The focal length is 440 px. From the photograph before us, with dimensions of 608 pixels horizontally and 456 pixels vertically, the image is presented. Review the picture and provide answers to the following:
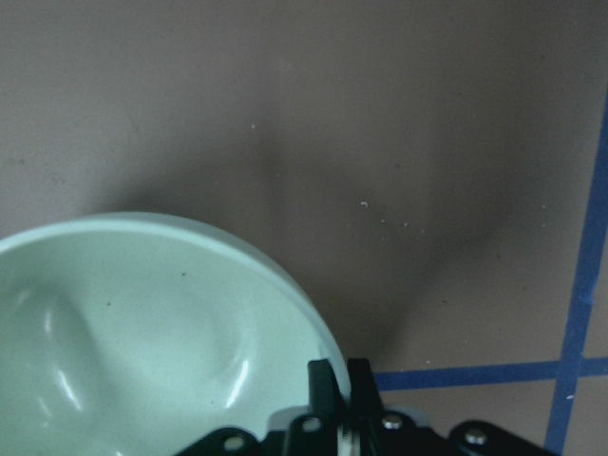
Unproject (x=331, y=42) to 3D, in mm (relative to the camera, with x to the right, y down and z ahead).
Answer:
(9, -64, 150)

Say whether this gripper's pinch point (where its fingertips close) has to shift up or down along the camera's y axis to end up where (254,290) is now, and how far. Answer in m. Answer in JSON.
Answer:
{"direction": "up", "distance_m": 0.036}

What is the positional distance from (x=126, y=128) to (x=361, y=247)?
3.86 inches

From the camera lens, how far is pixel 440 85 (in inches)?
6.13

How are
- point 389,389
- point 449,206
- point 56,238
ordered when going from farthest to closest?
1. point 389,389
2. point 449,206
3. point 56,238

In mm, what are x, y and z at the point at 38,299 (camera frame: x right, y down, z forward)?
(-93, 24, 153)

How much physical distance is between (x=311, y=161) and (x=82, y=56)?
0.086 m

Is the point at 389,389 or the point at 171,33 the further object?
the point at 389,389

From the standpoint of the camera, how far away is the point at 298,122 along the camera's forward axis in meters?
0.159

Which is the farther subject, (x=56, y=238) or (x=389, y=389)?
(x=389, y=389)

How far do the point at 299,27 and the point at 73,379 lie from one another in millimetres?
151

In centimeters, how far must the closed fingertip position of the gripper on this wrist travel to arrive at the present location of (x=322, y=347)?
2.9

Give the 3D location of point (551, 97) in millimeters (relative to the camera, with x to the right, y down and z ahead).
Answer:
(88, -48, 158)

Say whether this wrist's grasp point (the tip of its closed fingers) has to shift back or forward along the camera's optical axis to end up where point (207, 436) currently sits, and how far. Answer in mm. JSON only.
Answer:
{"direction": "back", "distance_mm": 52}

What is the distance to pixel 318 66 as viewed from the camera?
0.153 m

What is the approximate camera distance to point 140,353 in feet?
0.561

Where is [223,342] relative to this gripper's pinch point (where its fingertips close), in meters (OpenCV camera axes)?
(-0.044, -0.014, 0.010)

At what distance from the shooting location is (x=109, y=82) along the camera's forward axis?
15.2 centimetres

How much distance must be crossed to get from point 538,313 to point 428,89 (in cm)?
10.6

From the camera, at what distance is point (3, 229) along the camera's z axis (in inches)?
6.66

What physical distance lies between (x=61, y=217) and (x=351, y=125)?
11.5 centimetres

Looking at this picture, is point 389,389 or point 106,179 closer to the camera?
point 106,179

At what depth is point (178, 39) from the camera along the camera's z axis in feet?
0.487

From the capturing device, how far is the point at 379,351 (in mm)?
192

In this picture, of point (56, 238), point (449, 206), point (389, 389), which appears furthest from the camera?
point (389, 389)

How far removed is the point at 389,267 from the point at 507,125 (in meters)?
0.069

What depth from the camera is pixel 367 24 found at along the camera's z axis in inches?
5.85
